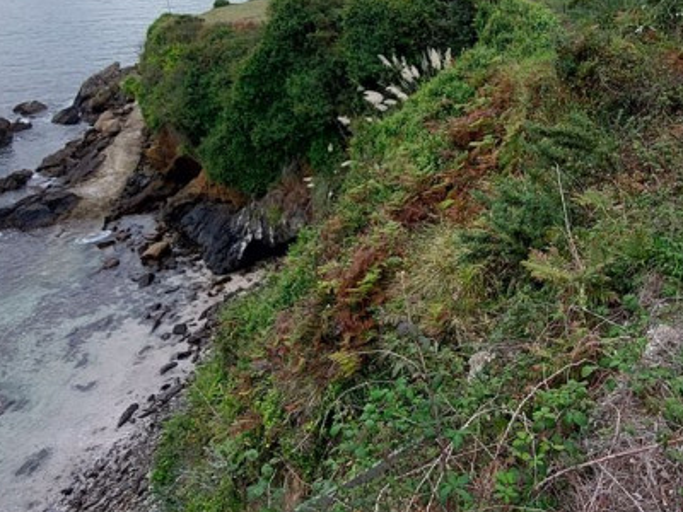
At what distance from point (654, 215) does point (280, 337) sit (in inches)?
186

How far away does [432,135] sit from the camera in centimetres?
981

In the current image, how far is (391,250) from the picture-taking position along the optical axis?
770 cm

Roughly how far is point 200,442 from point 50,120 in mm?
32786

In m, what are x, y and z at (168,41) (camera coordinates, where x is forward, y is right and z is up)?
(24.46, -5.81, 7.32)

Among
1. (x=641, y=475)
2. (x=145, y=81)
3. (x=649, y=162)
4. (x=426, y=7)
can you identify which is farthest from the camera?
(x=145, y=81)

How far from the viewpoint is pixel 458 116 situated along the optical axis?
10.3 m

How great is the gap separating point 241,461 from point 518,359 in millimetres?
3923

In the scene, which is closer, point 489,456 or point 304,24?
point 489,456

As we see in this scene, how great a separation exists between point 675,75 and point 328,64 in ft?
33.2

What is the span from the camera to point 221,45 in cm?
2098

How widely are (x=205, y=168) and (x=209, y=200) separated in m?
1.13

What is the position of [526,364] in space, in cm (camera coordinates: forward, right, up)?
(413, 112, -65)

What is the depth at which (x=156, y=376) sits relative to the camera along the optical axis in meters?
15.5

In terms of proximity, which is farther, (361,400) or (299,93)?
(299,93)

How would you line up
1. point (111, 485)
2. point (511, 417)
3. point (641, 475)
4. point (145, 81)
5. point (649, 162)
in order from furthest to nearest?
point (145, 81) → point (111, 485) → point (649, 162) → point (511, 417) → point (641, 475)

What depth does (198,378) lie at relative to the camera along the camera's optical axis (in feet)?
40.4

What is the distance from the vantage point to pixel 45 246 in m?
23.0

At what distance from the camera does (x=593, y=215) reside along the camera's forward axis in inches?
215

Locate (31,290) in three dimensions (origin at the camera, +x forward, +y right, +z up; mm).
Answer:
(20337, -8473, -951)

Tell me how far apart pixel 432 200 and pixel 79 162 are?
77.8ft

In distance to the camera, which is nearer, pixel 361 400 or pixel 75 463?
pixel 361 400

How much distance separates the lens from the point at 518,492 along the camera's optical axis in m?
3.15
